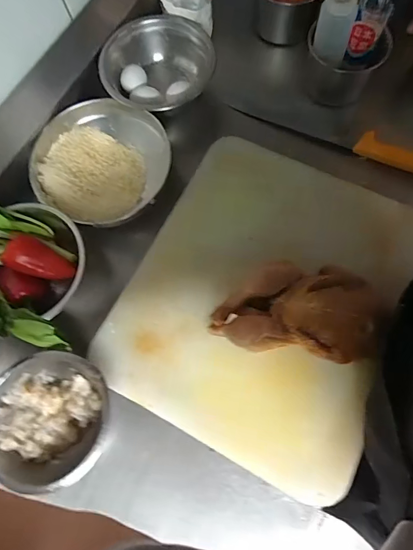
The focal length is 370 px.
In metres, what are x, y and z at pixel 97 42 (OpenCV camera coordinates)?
(-0.227, -0.487, 0.762)

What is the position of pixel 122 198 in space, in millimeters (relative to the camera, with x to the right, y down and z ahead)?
(-125, -116, 558)

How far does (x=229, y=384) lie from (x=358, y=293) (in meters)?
0.18

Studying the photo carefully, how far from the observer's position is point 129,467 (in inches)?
19.09

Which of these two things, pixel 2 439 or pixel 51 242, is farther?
pixel 51 242

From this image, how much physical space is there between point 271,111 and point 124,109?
24.0 centimetres

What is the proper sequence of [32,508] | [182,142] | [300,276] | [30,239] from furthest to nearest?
[182,142] > [30,239] > [300,276] > [32,508]

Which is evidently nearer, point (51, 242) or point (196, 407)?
point (196, 407)

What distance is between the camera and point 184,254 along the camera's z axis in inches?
20.60

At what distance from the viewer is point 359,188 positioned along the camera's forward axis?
524 millimetres

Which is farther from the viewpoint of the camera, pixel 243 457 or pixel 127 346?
pixel 127 346

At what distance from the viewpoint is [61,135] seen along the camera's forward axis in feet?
1.89

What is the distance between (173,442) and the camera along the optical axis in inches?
19.38

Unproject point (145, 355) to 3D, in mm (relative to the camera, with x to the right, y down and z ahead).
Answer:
(-76, 100, 481)

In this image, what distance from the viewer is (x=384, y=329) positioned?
1.298 ft

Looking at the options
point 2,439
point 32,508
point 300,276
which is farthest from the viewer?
point 2,439

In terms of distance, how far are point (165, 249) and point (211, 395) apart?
0.20 meters

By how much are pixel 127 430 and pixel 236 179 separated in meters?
0.37

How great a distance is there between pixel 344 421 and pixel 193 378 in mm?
181

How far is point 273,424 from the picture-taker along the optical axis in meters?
0.44

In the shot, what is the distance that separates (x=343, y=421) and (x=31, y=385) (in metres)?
0.38

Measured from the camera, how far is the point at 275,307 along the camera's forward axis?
42.2cm

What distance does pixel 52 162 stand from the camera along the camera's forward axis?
567 millimetres
